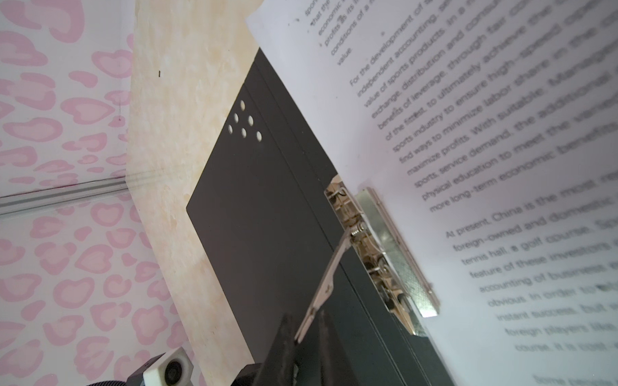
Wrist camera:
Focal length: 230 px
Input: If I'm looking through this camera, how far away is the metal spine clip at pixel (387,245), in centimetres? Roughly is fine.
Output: 13 centimetres.
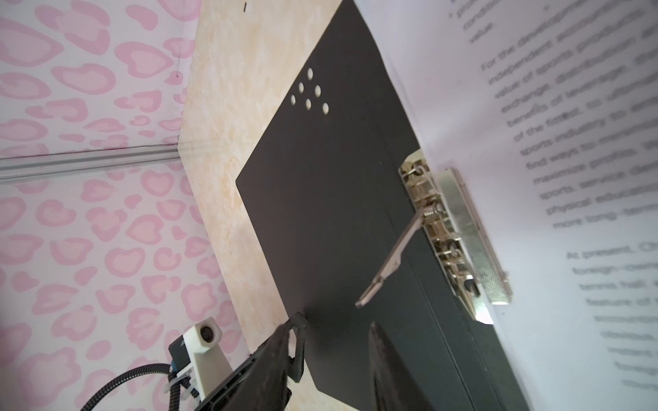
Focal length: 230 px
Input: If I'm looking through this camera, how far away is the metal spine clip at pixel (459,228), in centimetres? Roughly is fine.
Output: 13 centimetres.
